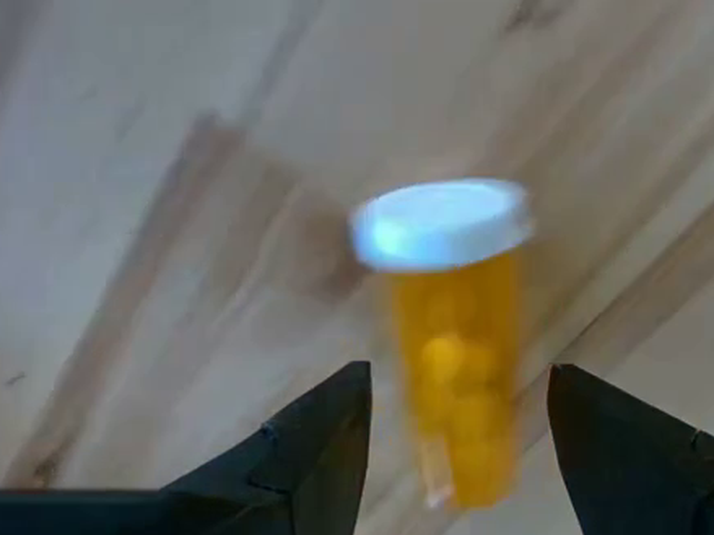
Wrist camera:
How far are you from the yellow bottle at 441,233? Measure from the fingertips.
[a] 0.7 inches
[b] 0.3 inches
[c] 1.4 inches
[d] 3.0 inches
[c] 1.4 inches
